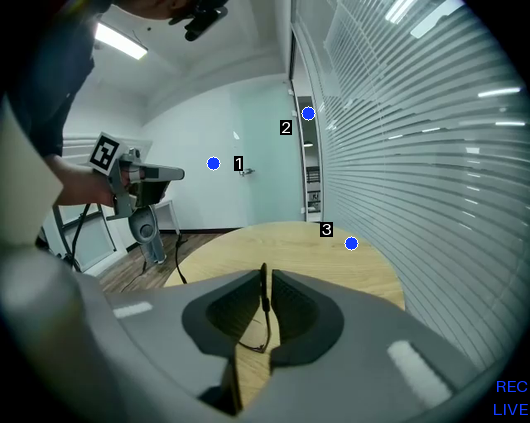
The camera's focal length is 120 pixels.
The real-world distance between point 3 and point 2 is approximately 2.14 m.
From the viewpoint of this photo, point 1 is 1.81 m away.
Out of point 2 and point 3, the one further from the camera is point 2.
